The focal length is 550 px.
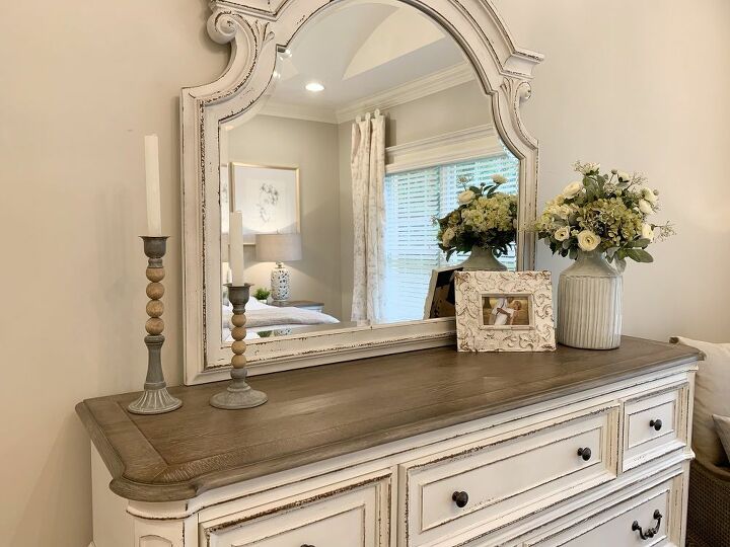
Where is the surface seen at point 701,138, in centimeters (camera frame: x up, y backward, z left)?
(63, -255, -155)

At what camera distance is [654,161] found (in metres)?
2.35

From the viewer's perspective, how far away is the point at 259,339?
132 cm

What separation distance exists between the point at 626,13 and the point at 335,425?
2.08 metres

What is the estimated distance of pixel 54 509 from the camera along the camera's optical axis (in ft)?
3.77

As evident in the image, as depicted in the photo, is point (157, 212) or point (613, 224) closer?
point (157, 212)

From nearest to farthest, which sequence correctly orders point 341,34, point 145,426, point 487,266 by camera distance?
point 145,426 < point 341,34 < point 487,266

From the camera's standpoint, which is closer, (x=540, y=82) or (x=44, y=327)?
(x=44, y=327)

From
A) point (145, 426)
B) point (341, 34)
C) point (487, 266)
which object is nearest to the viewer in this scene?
point (145, 426)

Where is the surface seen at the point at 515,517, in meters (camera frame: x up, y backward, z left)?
(-0.53, -1.21, -0.33)

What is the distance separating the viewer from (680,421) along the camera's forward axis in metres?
1.64

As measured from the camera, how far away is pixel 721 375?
2.13 m

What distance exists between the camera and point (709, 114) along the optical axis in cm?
258

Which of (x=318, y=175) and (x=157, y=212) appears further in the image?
(x=318, y=175)

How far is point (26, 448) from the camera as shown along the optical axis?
1.11m

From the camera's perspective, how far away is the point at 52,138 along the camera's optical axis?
111cm

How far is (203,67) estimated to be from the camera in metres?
1.26

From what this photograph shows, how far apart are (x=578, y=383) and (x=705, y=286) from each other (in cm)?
175

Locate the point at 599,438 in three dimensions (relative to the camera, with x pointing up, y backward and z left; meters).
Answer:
(-0.42, -1.40, -0.59)

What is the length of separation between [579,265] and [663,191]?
0.95m

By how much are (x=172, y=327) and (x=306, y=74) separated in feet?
2.29

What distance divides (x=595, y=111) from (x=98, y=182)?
1776 millimetres

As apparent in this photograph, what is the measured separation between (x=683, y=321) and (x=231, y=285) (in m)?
2.28
